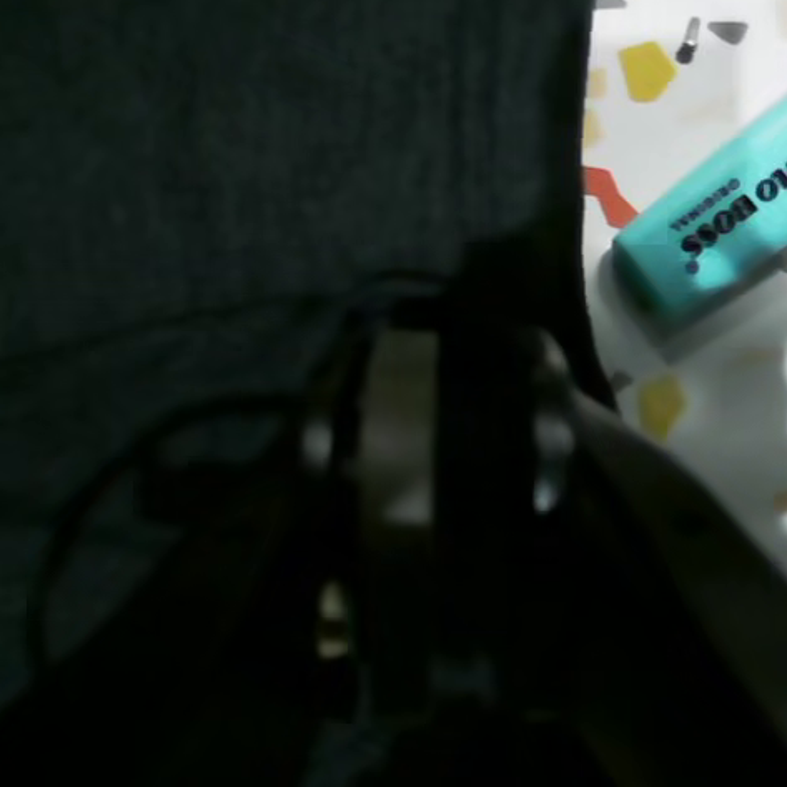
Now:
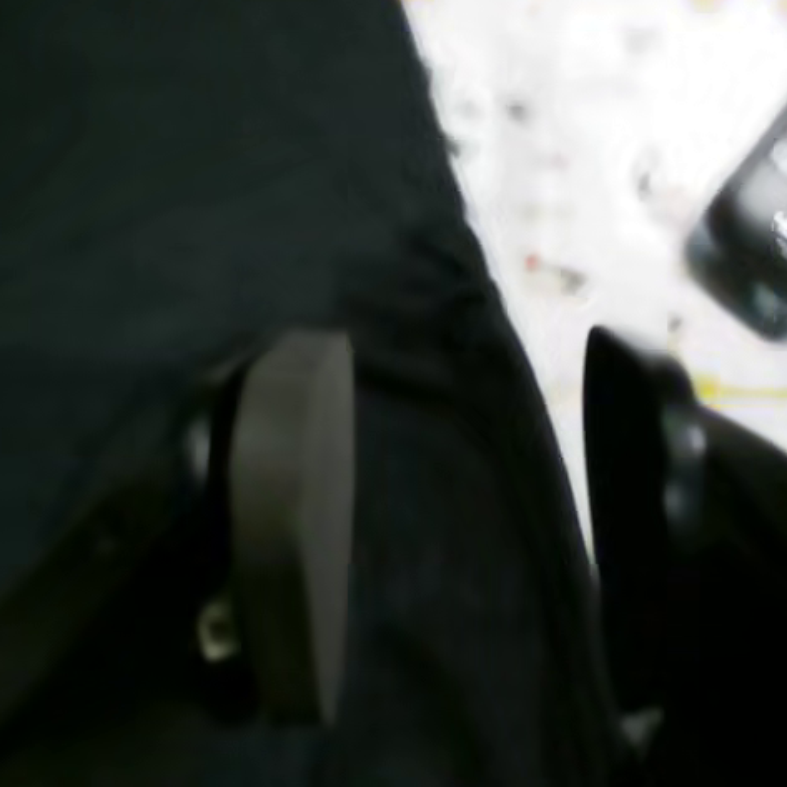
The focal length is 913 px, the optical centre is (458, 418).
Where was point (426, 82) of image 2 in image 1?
out of view
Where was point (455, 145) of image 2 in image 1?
out of view
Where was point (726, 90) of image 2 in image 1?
out of view
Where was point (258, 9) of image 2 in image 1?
out of view
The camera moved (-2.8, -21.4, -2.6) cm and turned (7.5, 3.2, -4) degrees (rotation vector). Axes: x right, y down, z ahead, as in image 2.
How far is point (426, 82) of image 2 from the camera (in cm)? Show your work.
In image 1: out of view, so can't triangulate
Depth by eye ~ 23.4 cm
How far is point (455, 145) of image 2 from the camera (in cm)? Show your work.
In image 1: out of view, so can't triangulate
Depth by eye ~ 23.4 cm
